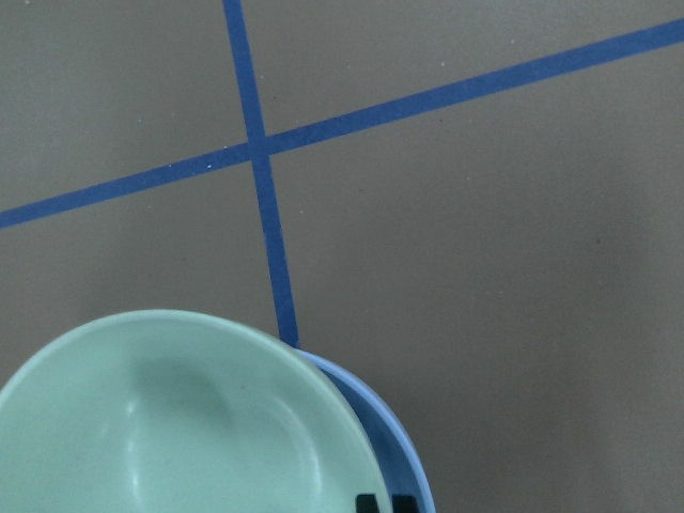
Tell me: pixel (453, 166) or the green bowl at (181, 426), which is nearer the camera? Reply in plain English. the green bowl at (181, 426)
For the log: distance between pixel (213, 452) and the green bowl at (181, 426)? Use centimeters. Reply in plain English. Around 1.6 centimeters, point to point.
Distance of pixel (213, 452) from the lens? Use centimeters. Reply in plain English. It's roughly 19.0 centimeters from the lens.
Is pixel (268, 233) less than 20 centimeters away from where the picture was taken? No.
